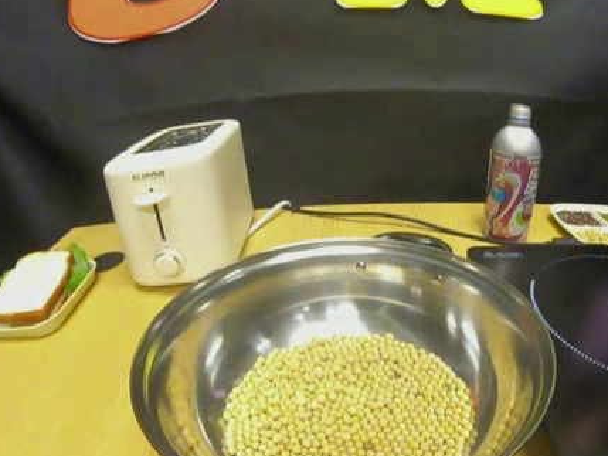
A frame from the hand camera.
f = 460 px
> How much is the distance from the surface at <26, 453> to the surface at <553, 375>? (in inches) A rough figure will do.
Roughly 15 in
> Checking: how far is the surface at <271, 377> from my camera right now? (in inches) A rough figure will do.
Roughly 12 in
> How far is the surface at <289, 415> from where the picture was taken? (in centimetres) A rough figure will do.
Roughly 27 cm
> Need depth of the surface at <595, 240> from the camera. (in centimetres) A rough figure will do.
Roughly 46 cm
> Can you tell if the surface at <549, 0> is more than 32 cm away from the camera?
Yep
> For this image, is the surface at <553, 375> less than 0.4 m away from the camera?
Yep
